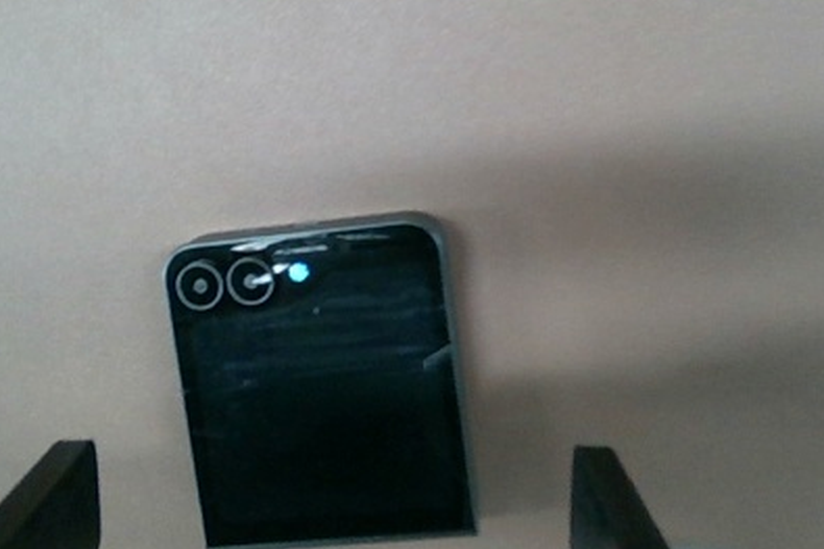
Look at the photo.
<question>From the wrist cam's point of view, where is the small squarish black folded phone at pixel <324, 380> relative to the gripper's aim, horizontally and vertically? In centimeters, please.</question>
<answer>left 0.7 and up 0.0</answer>
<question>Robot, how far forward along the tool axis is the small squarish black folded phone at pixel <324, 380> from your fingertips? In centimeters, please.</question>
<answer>4.7</answer>
